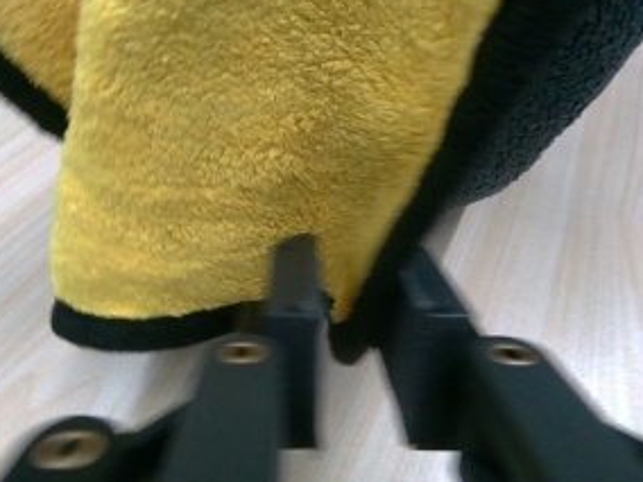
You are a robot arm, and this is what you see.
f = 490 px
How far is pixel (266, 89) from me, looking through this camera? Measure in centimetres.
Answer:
about 9.6 centimetres
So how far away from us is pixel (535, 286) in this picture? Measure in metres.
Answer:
about 0.191 metres
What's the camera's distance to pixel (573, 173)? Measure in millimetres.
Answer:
about 232 millimetres
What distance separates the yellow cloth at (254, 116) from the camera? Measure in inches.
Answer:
about 3.9 inches
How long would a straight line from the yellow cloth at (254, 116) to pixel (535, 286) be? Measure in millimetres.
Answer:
about 139 millimetres
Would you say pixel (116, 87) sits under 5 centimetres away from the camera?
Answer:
no
